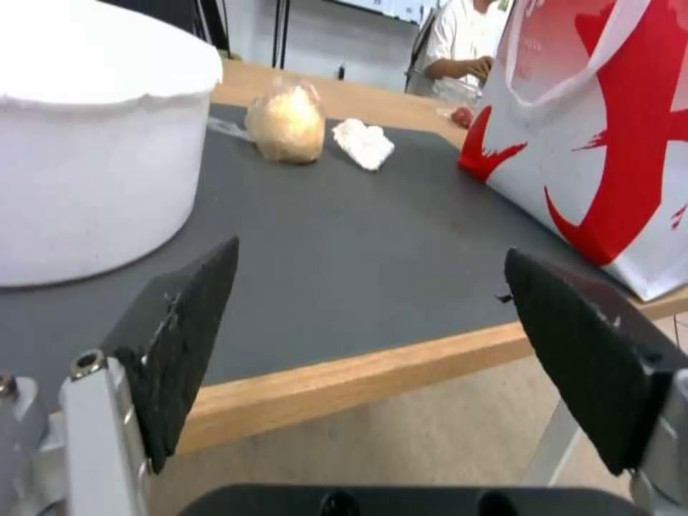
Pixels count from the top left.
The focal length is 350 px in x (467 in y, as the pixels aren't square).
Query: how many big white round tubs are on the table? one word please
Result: one
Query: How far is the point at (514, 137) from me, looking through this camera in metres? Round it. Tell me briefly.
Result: Maybe 0.45 m.
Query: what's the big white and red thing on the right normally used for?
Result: it's a bag for carrying things around.
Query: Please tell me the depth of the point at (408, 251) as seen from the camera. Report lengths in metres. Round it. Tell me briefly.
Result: Maybe 0.34 m.
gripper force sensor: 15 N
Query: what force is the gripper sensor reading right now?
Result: the gripper force sensor reads 15 N.
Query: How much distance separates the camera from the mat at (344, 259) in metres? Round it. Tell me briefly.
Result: About 0.30 m from the camera.
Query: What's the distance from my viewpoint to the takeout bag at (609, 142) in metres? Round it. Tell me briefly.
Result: The camera is 0.35 m from the takeout bag at (609, 142).
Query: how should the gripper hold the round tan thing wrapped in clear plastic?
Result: gently, without squashing it
